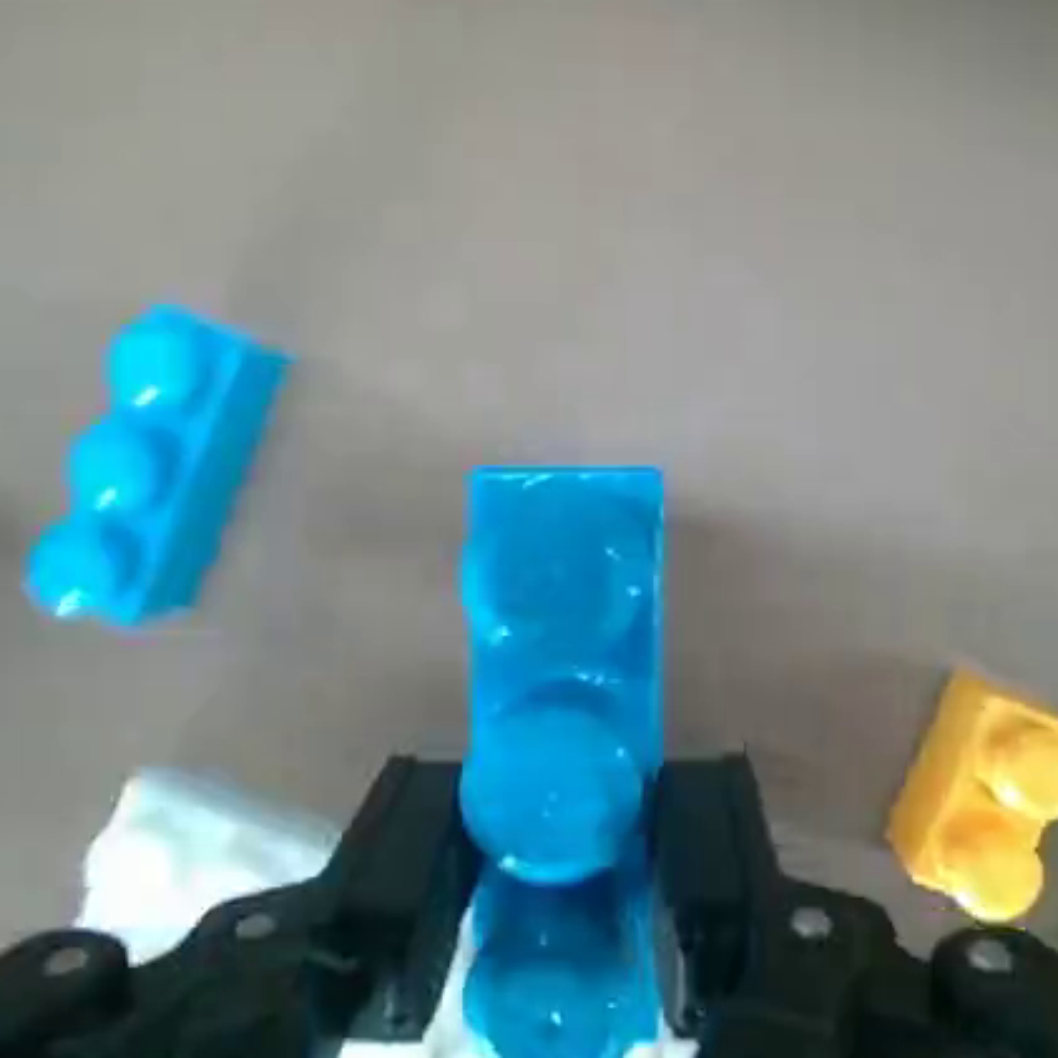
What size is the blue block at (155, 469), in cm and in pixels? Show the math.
True size ~ 9.4 cm
Endpoints: (100, 617), (210, 323)
Size in the image = sqrt((210 - 100)**2 + (617 - 323)**2) = 314 px
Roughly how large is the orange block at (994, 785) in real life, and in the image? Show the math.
True size ~ 6.0 cm
Endpoints: (946, 893), (1030, 707)
Size in the image = sqrt((1030 - 946)**2 + (893 - 707)**2) = 204 px
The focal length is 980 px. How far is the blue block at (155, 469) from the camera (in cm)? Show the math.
Depth = focal length * true size / size in the image = 980 * 9.4 / 314 = 29.3 cm
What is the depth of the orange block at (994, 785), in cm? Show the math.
Depth = focal length * true size / size in the image = 980 * 6.0 / 204 = 28.8 cm
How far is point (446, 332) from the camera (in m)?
0.329
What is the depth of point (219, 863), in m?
0.301
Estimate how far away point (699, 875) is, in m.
0.111
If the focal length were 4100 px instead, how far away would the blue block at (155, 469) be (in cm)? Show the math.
Depth = focal length * true size / size in the image = 4100 * 9.4 / 314 = 122.7 cm
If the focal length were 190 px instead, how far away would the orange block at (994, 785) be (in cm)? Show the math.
Depth = focal length * true size / size in the image = 190 * 6.0 / 204 = 5.6 cm
